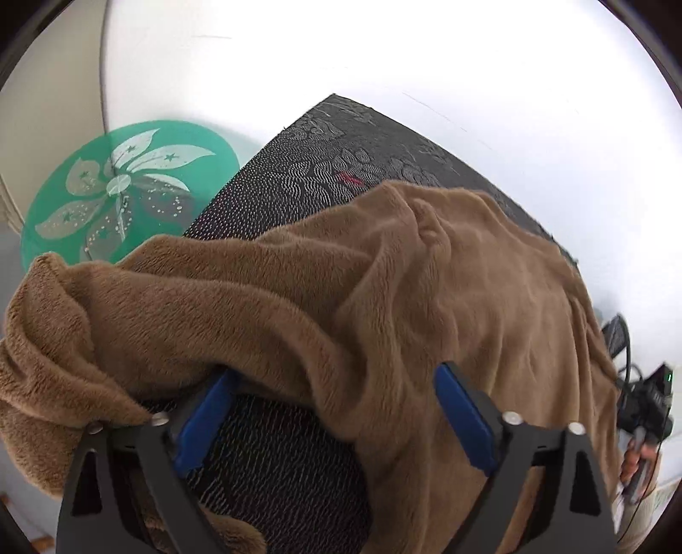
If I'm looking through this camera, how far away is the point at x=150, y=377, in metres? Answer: 0.085 m
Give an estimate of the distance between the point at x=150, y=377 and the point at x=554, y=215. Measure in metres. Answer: 0.762 m
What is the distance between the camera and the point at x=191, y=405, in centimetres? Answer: 7.4 cm
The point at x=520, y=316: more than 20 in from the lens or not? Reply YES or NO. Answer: NO
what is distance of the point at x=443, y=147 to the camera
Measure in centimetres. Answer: 44.5 cm
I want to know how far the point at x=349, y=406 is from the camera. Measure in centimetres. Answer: 10.3 cm
